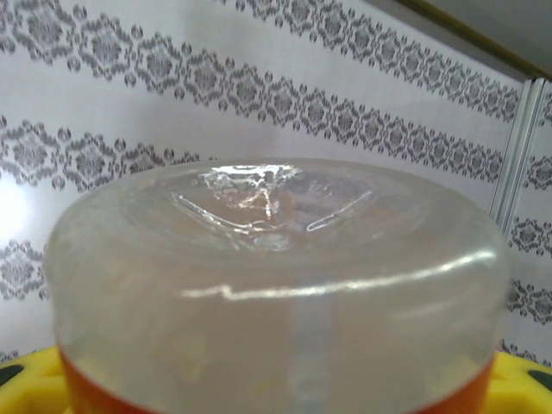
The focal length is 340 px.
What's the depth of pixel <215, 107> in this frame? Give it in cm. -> 45.8
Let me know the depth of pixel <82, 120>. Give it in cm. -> 39.0
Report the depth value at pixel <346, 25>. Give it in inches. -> 20.8
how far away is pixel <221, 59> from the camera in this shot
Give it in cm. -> 45.1
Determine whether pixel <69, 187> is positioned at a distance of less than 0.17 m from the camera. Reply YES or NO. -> NO
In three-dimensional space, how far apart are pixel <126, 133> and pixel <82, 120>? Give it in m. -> 0.049
